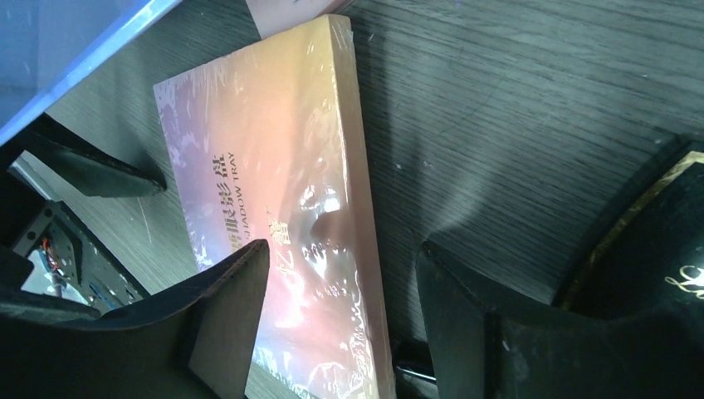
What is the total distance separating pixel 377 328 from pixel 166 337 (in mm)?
97

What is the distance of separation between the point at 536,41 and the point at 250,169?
4.83 inches

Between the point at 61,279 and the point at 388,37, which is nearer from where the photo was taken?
the point at 388,37

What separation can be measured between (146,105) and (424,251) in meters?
0.218

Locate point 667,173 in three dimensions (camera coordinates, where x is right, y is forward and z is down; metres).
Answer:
(0.077, 0.085, -0.007)

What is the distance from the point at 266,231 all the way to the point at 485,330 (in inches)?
4.67

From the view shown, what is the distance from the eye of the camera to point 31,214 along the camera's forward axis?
25.6 cm

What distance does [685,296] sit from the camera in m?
0.089

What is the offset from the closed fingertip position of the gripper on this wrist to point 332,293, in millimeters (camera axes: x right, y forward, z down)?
(-3, 2, 20)

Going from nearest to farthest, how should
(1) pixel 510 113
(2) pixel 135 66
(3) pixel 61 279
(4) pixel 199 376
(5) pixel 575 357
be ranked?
(5) pixel 575 357 → (4) pixel 199 376 → (1) pixel 510 113 → (2) pixel 135 66 → (3) pixel 61 279

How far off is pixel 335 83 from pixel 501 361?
9.4cm

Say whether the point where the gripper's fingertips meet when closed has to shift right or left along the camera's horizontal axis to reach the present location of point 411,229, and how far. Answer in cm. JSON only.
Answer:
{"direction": "right", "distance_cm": 3.0}

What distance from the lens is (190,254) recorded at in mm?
265

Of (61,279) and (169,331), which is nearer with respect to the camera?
(169,331)

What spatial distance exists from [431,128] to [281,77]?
6.0cm

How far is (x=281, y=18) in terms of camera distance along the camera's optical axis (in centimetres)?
14.8

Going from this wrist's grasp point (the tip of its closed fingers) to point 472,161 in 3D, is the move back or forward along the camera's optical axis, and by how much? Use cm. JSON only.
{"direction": "back", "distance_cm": 2.1}

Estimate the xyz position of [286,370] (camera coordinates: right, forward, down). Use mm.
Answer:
(-33, 194, 90)

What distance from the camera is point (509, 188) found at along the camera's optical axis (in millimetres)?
124

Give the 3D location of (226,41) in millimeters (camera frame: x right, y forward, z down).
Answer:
(-63, 184, -84)

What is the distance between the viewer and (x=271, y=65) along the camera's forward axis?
139 millimetres

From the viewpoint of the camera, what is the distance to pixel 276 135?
0.148 metres

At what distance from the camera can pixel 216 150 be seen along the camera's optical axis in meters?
0.182

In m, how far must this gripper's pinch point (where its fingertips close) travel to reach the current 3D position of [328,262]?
0.008

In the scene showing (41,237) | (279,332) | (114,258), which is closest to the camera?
(279,332)

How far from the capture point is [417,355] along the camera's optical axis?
6.44 inches

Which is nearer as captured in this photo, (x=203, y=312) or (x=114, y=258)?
(x=203, y=312)
